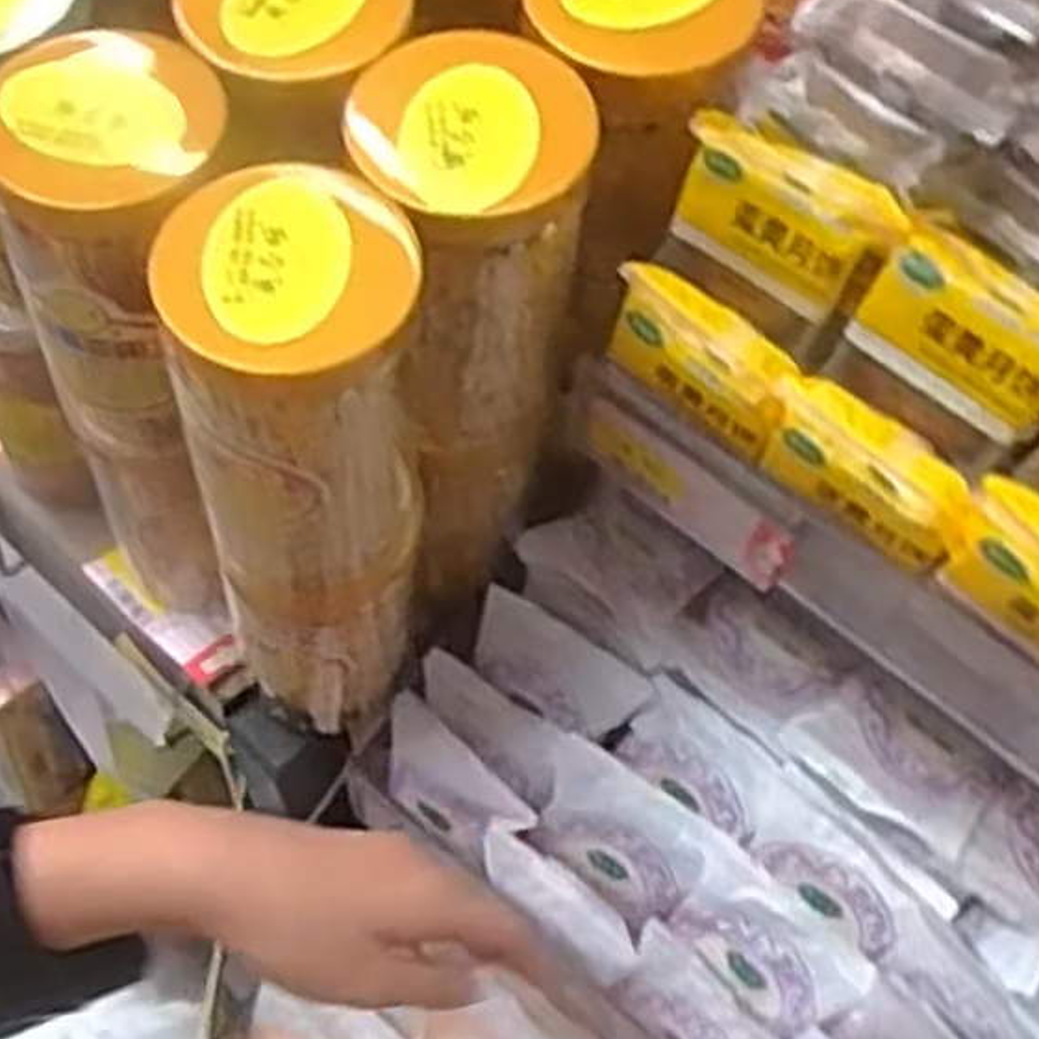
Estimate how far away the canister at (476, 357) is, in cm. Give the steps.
Edge pixels: (403, 43), (487, 584)
Real size ≈ 22.2 cm
Size in the image = √((487 − 403)² + (584 − 43)²) = 547 px
Focal length ≈ 1440 px
Depth = focal length × real size ÷ size in the image = 1440 × 22.2 ÷ 547 = 58.4 cm
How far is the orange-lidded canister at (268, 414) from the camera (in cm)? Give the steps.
Edge pixels: (286, 162), (282, 708)
Real size ≈ 21.0 cm
Size in the image = √((286 − 282)² + (708 − 162)²) = 546 px
Depth = focal length × real size ÷ size in the image = 1440 × 21.0 ÷ 546 = 55.4 cm
